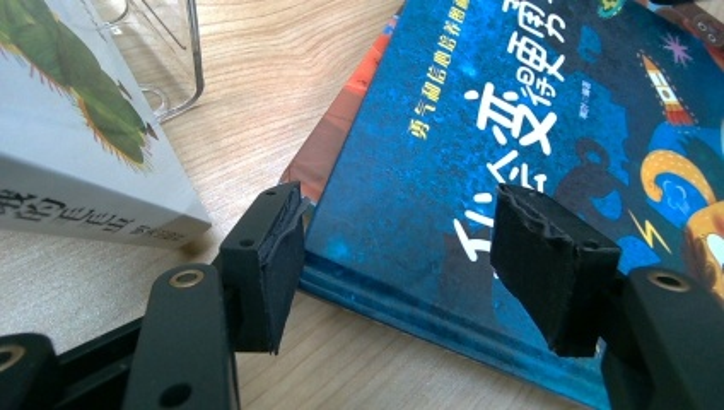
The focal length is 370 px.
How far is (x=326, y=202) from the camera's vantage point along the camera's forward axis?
0.10 m

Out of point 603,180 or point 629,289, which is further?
point 603,180

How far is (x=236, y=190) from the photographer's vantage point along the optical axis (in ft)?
0.44

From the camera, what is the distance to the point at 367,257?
0.320ft

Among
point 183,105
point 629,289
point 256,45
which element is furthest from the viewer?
point 256,45

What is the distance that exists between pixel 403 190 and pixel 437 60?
0.06 meters

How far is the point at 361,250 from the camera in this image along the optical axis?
0.10 metres

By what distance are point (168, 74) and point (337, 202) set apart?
0.09 metres

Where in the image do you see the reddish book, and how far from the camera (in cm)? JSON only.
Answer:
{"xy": [337, 135], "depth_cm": 11.8}

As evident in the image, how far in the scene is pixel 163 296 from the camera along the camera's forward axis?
0.206 ft

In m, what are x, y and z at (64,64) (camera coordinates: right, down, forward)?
(-0.065, -0.031, 0.081)

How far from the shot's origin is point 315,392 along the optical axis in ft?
0.39

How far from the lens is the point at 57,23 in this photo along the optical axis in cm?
9.0

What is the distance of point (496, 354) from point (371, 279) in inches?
1.65

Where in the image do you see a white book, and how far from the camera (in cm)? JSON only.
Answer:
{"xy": [77, 128], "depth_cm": 7.1}

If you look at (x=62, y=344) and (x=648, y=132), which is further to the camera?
(x=648, y=132)

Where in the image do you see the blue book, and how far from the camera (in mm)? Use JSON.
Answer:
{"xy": [530, 154], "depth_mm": 136}

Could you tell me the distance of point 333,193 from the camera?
0.10 metres

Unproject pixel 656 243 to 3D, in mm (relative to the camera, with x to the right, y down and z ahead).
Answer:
(114, 15, 141)

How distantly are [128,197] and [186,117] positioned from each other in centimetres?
7.3
